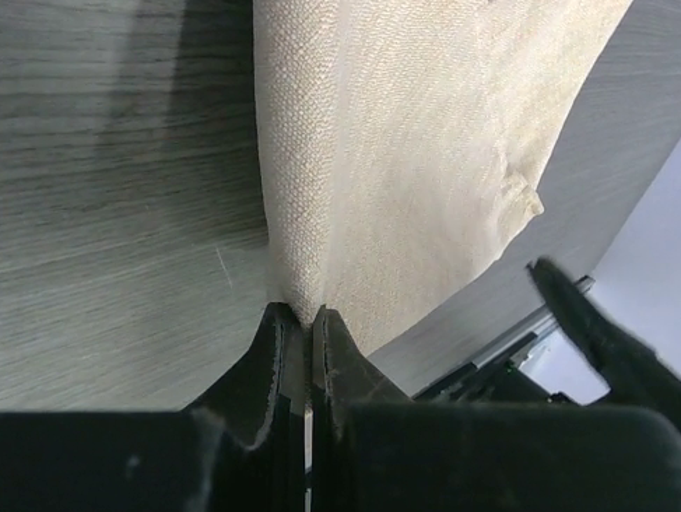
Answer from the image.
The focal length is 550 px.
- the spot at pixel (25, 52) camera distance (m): 0.106
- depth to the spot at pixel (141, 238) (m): 0.157
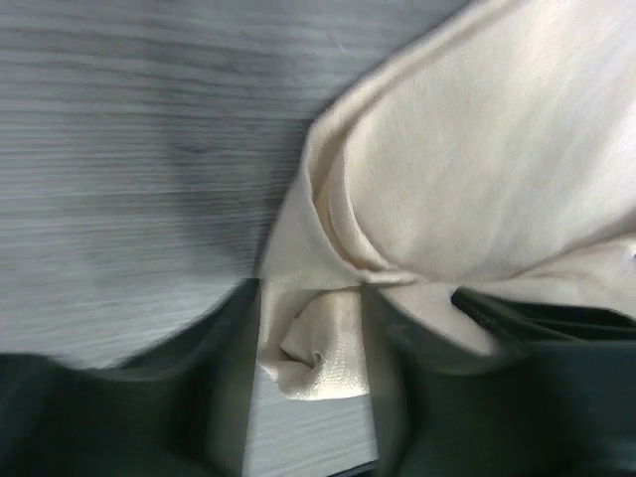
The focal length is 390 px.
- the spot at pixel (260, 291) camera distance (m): 0.132
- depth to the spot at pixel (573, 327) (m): 0.180
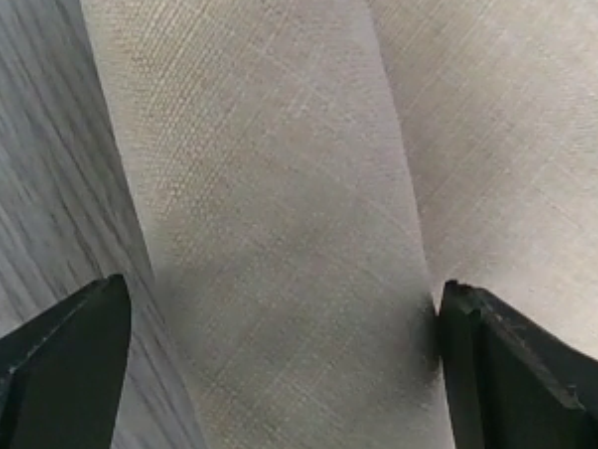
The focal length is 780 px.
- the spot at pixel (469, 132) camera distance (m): 0.173
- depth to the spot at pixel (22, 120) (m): 0.155
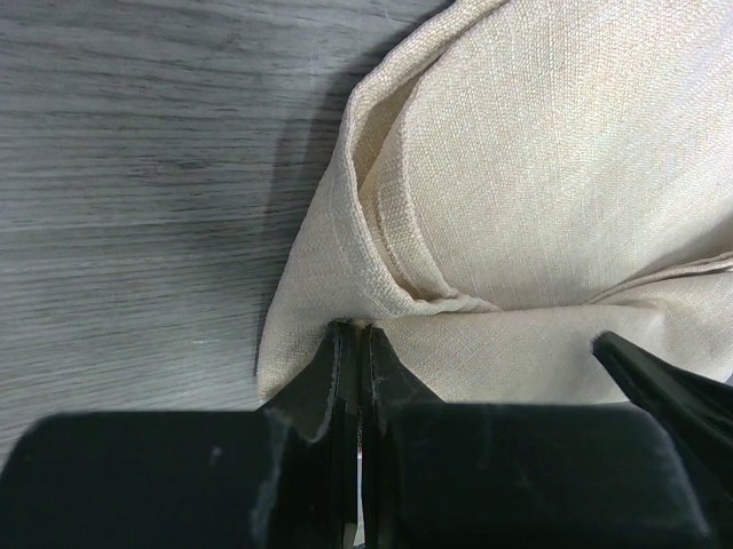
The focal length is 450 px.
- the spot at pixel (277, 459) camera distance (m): 0.032
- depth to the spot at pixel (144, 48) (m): 0.085
